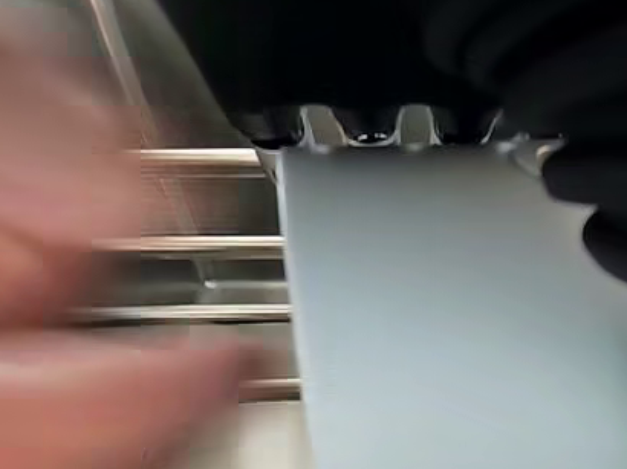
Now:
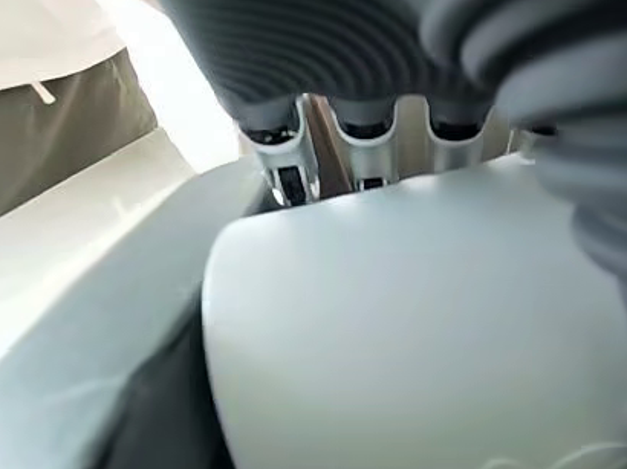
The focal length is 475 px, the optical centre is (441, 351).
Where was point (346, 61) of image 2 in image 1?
on the gripper
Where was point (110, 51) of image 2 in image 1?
out of view
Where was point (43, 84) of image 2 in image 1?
out of view
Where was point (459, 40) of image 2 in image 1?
on the gripper
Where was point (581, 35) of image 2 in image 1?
on the gripper
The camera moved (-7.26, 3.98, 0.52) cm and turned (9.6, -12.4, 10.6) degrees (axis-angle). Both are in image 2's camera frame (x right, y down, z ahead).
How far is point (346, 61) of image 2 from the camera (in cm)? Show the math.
Same point in image 1: it moves with the camera, so can't triangulate
Estimated depth ≈ 7.1 cm
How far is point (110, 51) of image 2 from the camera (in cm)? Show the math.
Same point in image 1: out of view, so can't triangulate
Estimated depth ≈ 58.3 cm
